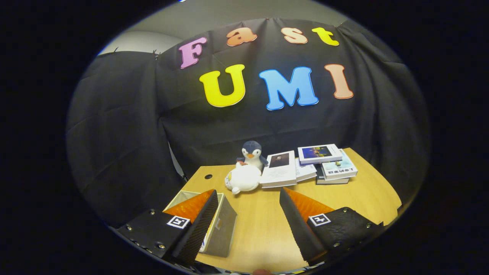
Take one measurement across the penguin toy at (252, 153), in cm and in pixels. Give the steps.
Actual size: about 14.5 cm
Endpoints: (242, 149), (266, 159)
Size in the image = sqrt((266 - 242)^2 + (159 - 149)^2) = 26 px
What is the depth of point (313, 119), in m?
0.735
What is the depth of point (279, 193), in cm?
50.2
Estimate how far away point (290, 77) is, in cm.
66.6
